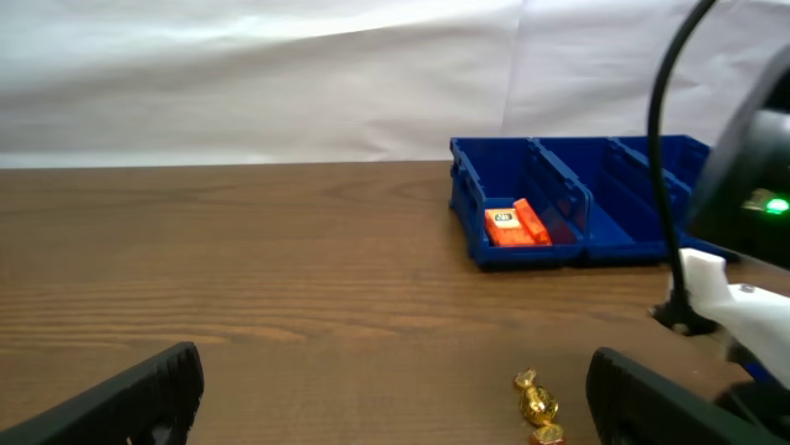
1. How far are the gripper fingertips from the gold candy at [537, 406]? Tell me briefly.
roughly 20.6 centimetres
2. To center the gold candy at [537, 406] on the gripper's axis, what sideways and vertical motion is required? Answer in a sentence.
Shift 9.1 centimetres right and 14.6 centimetres down.
